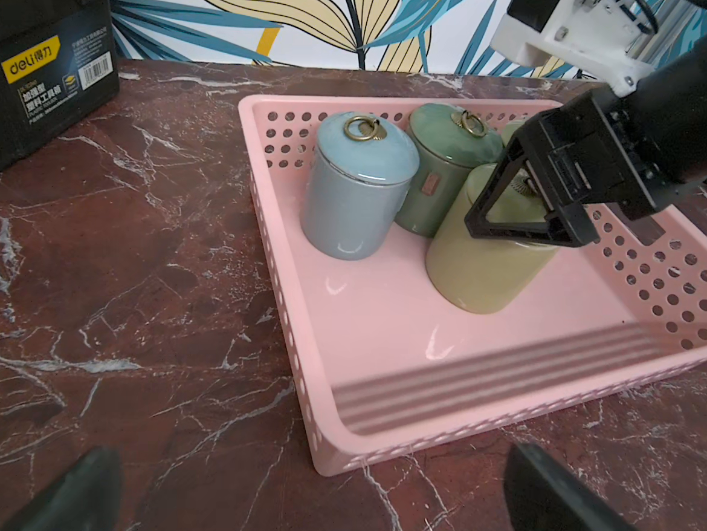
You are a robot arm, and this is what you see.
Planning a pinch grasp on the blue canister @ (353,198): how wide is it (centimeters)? 7.4 cm
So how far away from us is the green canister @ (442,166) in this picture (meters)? 0.324 m
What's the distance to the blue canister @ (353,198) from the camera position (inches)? 11.5 in
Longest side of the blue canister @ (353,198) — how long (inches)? 4.3 in
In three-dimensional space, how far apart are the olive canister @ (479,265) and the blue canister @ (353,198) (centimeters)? 10.6 cm
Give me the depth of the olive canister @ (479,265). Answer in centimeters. 30.2 cm
